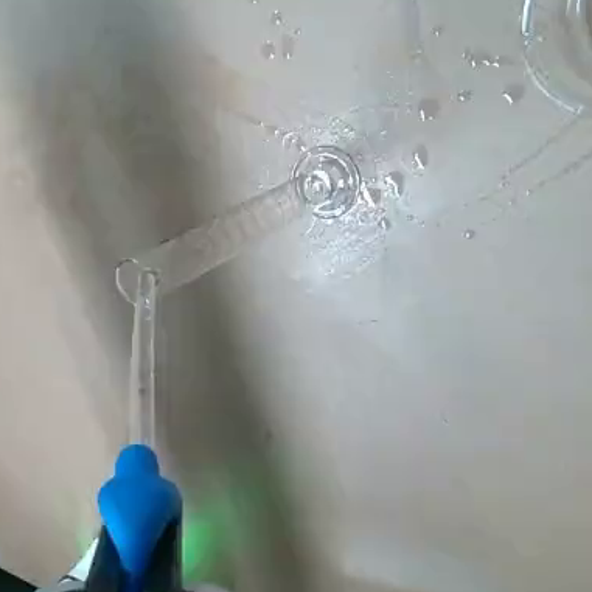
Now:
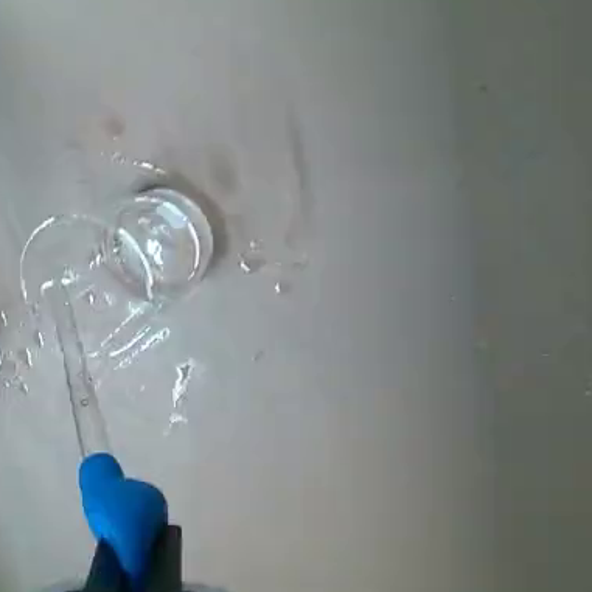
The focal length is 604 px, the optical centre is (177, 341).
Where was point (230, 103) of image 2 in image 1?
out of view
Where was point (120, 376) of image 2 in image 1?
[532, 206]
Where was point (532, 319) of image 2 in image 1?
out of view
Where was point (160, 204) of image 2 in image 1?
out of view
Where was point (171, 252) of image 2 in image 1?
out of view
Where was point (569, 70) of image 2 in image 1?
out of view
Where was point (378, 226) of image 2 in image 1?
out of view
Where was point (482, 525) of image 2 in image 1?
out of view
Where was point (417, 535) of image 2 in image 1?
out of view
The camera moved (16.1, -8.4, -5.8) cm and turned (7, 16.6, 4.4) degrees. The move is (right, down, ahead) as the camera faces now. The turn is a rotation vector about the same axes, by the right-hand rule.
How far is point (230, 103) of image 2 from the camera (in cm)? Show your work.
Match in image 1: out of view, so can't triangulate
Depth ≈ 41.2 cm
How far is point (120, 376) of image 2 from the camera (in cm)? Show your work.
Match in image 1: (532, 206)
Lens distortion: small
Without the rotation = (532, 206) rotated by (-7, -16.6, -4.4) degrees = (314, 276)
Shift in x = 314 − 120 = 194 px
Pixels from centre = 314 − 177 = 137 px
Depth = (focal length × move right − pixels from centre × move ahead) ÷ shift = (604 × 16.1 − 137 × (-5.8)) ÷ 194 = (9724.4 − (-794.6)) ÷ 194 = 10519 ÷ 194 = 54.2 cm
